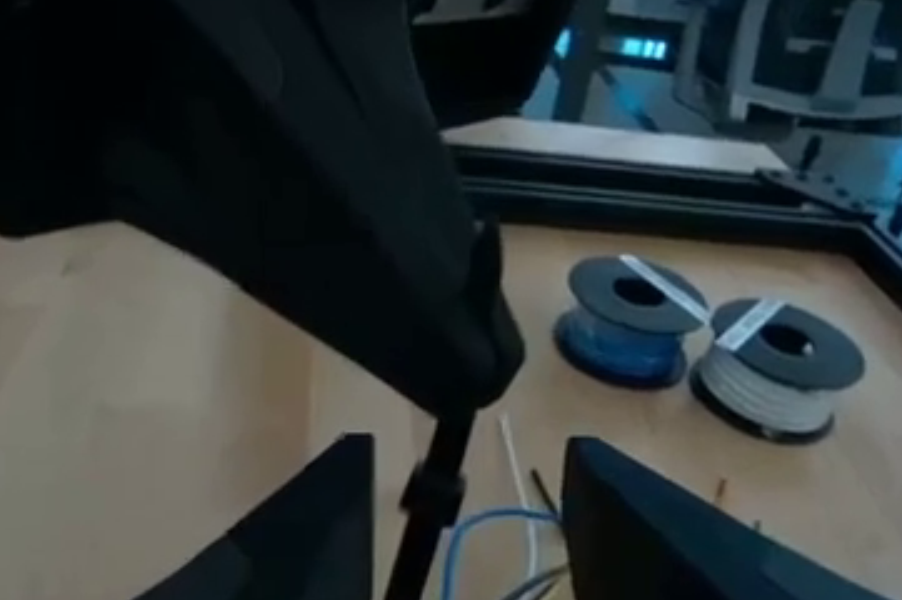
The scene depth at the white label at (638, 266) is 41 centimeters.
The blue spool at (620, 333) is approximately 5 centimeters in width.
The distance from the camera to the blue spool at (620, 333) is 37 centimeters.
